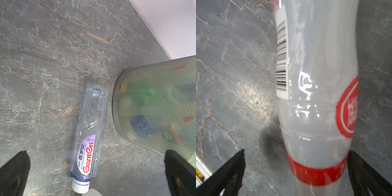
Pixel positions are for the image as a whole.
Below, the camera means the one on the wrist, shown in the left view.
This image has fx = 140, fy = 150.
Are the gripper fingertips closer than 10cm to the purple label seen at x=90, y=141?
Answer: no
